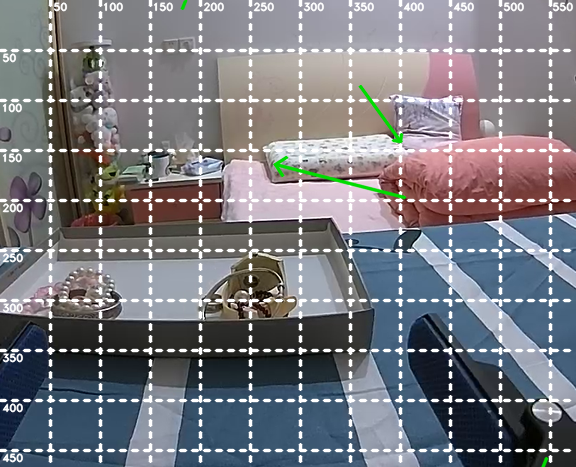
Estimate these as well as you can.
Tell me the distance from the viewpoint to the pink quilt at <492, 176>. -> 120 cm
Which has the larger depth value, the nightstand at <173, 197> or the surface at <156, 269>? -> the nightstand at <173, 197>
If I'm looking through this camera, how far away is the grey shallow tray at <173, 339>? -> 30 cm
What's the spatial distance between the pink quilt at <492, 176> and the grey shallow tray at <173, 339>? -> 116 cm
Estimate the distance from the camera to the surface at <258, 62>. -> 214 cm
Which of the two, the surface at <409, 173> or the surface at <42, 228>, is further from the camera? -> the surface at <42, 228>
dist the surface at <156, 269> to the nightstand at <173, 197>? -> 163 cm
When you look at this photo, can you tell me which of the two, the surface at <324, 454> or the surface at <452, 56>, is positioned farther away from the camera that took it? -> the surface at <452, 56>
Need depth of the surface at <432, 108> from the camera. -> 220 cm
